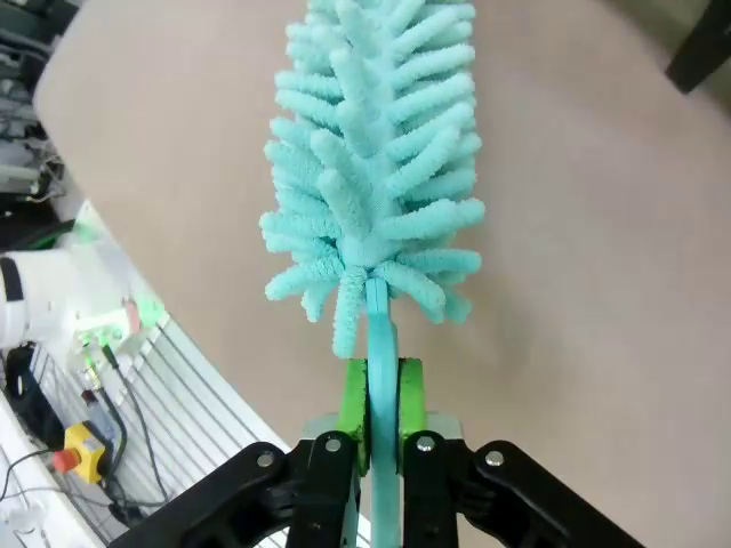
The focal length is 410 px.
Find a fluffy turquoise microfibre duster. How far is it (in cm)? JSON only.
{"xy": [371, 159], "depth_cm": 11.3}
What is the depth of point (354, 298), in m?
0.114
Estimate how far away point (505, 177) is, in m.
0.250
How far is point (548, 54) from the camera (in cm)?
23.3
